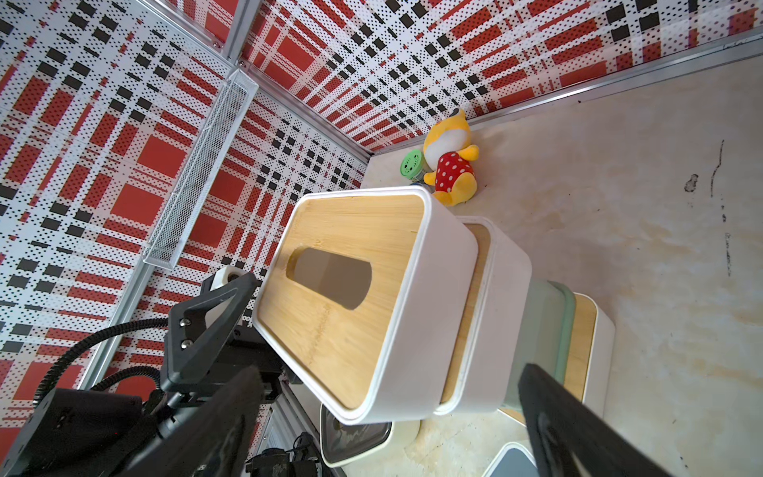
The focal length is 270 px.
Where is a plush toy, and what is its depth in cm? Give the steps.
Position in the image: (451, 151)
Endpoints: (450, 115), (451, 205)
Apparent span = sqrt((451 - 450)^2 + (205 - 115)^2) = 90 px
Actual span: about 17.2 cm
Depth = focal length * actual span / apparent span = 270 * 17.2 / 90 = 51.6 cm
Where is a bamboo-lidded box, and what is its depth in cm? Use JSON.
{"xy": [361, 299], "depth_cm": 16.4}
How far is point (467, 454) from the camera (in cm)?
37.2
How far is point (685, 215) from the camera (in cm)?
29.8
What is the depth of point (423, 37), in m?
0.495
